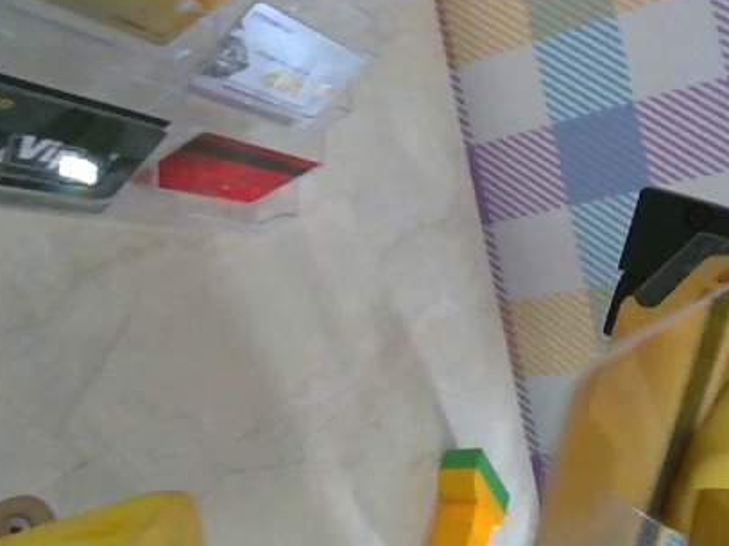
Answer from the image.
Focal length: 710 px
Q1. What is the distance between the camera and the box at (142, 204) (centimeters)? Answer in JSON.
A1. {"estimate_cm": 35.4}

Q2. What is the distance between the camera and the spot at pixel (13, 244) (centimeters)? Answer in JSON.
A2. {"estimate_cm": 29.6}

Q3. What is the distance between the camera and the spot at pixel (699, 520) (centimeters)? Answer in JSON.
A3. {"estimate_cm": 8.6}

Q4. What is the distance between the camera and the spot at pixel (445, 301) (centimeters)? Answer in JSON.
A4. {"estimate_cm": 60.9}

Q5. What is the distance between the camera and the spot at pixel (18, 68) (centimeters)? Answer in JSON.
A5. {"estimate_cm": 25.1}

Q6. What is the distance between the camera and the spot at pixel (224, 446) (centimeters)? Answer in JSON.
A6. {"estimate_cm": 37.1}

